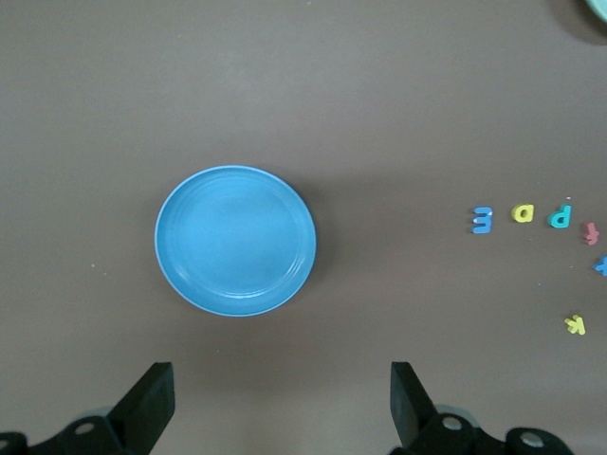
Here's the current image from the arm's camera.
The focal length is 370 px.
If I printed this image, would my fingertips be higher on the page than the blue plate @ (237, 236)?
No
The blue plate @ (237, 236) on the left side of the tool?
Yes
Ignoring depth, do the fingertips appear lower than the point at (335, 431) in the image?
No
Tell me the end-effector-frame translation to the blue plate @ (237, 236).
Left: 79 mm, up: 29 mm, forward: 311 mm
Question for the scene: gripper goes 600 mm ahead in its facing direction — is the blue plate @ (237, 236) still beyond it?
No
